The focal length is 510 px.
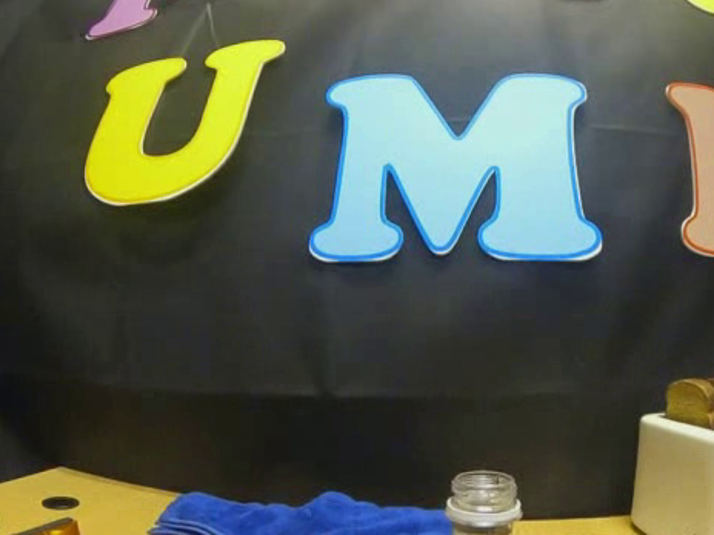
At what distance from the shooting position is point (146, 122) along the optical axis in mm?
729

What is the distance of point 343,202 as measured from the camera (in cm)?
62.7

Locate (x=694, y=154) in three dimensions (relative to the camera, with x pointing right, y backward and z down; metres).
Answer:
(0.449, -0.554, -0.200)

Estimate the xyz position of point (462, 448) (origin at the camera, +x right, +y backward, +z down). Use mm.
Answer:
(118, -527, 237)

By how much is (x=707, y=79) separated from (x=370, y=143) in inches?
21.03

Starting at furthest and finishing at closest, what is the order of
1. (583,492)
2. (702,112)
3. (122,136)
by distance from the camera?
(122,136) > (702,112) > (583,492)

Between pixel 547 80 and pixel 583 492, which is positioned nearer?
pixel 583 492

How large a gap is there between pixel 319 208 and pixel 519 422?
39.0 centimetres

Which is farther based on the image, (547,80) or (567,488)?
(547,80)

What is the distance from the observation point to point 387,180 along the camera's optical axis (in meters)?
0.626

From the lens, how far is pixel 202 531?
397mm

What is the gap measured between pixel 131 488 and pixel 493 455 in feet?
1.791

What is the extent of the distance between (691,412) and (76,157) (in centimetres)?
94.7

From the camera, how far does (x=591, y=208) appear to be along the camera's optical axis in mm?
562

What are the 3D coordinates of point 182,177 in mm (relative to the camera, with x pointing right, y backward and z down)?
(-262, -695, -156)

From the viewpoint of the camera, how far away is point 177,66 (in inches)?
29.49

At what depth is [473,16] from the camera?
677 mm

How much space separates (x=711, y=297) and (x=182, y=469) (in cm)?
76.2

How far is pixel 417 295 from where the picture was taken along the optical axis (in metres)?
0.579

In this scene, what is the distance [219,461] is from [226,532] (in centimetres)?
20.6

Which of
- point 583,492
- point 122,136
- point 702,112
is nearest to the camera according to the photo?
point 583,492

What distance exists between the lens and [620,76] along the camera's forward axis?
23.79 inches

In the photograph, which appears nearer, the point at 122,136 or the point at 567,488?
the point at 567,488
